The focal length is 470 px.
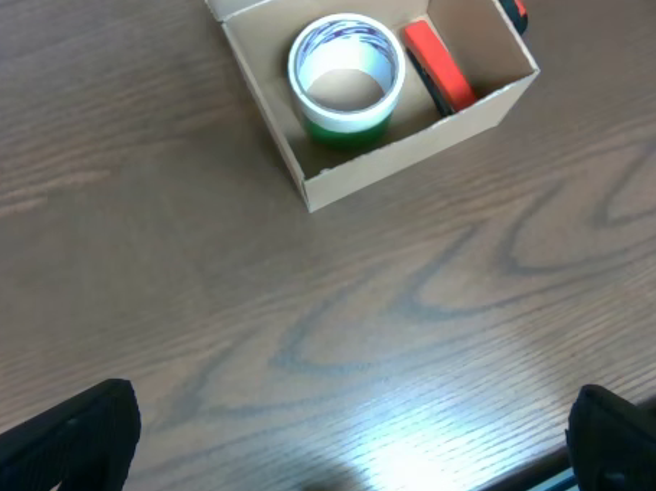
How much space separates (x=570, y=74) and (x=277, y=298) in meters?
0.34

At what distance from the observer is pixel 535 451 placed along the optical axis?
1.244ft

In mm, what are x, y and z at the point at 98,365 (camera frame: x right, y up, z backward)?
(-193, -101, -402)

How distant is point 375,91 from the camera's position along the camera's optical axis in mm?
433

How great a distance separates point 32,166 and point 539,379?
1.592 feet

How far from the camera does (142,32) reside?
1.476 ft

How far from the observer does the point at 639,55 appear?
0.43 metres

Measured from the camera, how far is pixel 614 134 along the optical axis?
42.0 cm

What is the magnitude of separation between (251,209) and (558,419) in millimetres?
318

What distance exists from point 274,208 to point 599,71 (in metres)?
0.33

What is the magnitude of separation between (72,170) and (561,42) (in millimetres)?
472

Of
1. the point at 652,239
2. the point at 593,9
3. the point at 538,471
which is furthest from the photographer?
the point at 593,9

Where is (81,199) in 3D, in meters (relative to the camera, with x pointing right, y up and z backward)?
(-0.219, 0.041, -0.426)

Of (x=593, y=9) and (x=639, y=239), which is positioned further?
(x=593, y=9)

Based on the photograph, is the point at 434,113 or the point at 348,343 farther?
the point at 434,113

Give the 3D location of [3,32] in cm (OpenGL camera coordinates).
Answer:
(-30.8, 20.3, -45.4)

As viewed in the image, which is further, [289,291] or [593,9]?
[593,9]

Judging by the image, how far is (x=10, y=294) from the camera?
414 mm

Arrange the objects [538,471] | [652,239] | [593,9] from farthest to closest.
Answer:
[593,9] > [652,239] > [538,471]

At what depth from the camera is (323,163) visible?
0.42 m

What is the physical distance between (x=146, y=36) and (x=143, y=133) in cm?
9.7

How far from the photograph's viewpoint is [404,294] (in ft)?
1.32

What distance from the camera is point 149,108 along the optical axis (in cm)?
43.7
